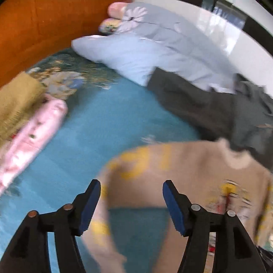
* **the surface at (128, 254) camera depth:** 0.160 metres
* **the surface at (156, 214) depth value:** 0.215 metres
* **the surface at (97, 79) depth estimate:** 0.447 metres
* **depth reading for the surface at (121, 166):** 0.200 metres
